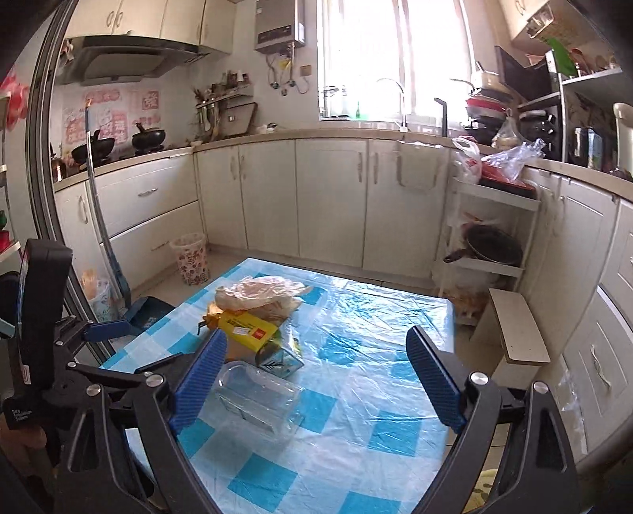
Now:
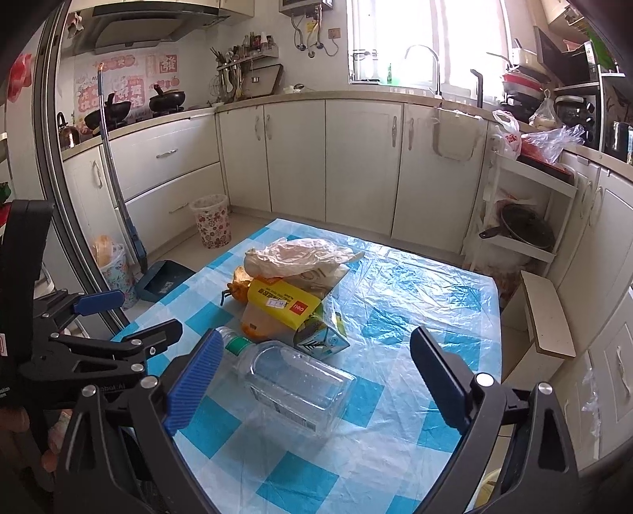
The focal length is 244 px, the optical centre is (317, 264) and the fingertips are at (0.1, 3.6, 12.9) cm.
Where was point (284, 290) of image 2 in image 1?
[248, 319]
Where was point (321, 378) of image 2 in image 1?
[280, 392]
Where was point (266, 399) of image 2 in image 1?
[233, 407]
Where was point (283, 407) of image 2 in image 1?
[246, 413]
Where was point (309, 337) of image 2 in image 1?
[269, 358]
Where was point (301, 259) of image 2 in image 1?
[261, 294]
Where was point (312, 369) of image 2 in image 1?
[273, 384]
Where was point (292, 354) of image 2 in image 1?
[254, 372]
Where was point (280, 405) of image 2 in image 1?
[243, 412]
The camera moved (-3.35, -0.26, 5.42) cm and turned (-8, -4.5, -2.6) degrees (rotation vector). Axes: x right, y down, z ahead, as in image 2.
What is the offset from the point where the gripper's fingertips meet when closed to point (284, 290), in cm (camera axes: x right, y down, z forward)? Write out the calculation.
Same point in image 1: (248, 319)
Lens distortion: too large to triangulate
Depth by eye ≈ 27.4 cm
Right of the camera = (x - centre x) * depth / focal length = (284 - 317) * 27.4 / 244 = -3.7 cm
Down from the camera = (y - centre y) * depth / focal length = (290 - 264) * 27.4 / 244 = 2.9 cm
Offset = (right, down, depth) - fingertips = (-3.7, 2.9, 27.4) - (0.1, 3.6, 12.9) = (-3.8, -0.7, 14.5) cm
Between the fingers? no
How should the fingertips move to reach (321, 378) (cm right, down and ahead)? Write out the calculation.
Same point in image 1: (280, 392)
Lens distortion: too large to triangulate
Depth by eye ≈ 19.3 cm
Right of the camera ≈ 0.3 cm
Down from the camera ≈ 9.8 cm
Offset = (right, down, depth) - fingertips = (0.3, 9.8, 19.3) - (0.1, 3.6, 12.9) = (0.2, 6.2, 6.4) cm
Between the fingers? no
